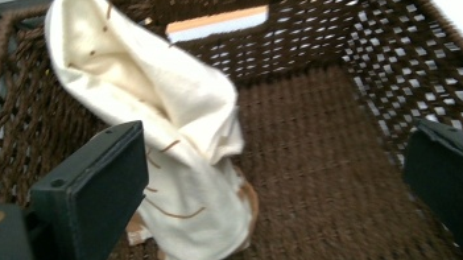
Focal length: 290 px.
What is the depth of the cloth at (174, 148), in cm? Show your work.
Physical span ≈ 15.9 cm
Edges: (111, 4), (222, 257)
Span in the image = √((222 - 111)² + (257 - 4)²) = 276 px
Distance = focal length · physical span / span in the image = 290 · 15.9 / 276 = 16.7 cm
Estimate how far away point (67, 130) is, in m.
0.213
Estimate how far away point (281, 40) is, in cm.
25.5
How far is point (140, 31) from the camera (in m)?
0.155
